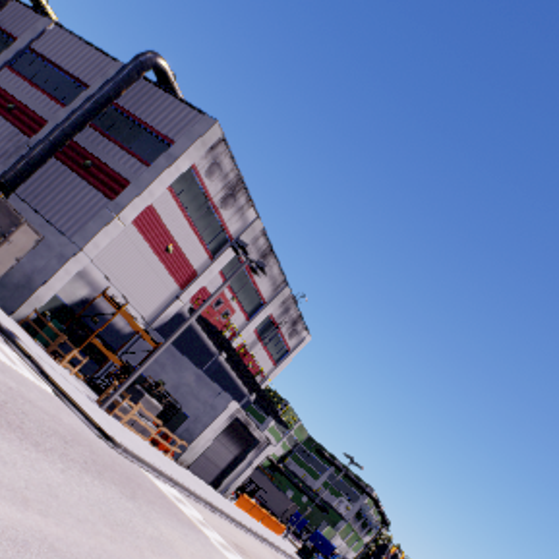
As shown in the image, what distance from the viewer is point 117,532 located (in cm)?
1188

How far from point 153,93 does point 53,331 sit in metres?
15.0

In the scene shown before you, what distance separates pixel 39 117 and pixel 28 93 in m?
2.44

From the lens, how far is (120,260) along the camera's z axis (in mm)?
35688

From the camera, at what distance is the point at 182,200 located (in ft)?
122

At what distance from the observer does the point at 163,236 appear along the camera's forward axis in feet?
122

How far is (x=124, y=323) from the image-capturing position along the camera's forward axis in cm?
3820

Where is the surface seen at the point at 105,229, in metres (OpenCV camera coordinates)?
(-8.90, -2.21, 33.69)

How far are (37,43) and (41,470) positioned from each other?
126ft

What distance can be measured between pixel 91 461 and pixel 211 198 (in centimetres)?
2387

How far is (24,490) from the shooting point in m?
9.83

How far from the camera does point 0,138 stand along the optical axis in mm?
39848

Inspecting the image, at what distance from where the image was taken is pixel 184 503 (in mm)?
23939

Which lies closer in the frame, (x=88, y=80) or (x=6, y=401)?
(x=6, y=401)

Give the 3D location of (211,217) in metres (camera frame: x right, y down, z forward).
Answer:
(-4.02, -3.34, 39.44)

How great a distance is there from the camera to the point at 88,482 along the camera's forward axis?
13902 millimetres

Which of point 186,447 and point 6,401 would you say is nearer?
point 6,401

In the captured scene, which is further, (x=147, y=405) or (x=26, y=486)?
(x=147, y=405)

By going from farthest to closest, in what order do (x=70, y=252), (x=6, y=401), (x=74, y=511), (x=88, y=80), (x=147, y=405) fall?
(x=88, y=80), (x=70, y=252), (x=147, y=405), (x=6, y=401), (x=74, y=511)

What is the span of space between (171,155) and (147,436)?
14.9 m

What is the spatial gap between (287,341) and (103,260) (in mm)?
21912

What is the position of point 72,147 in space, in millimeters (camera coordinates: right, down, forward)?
(-11550, -6902, 37819)

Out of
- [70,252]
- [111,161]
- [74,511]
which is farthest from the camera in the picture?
[111,161]
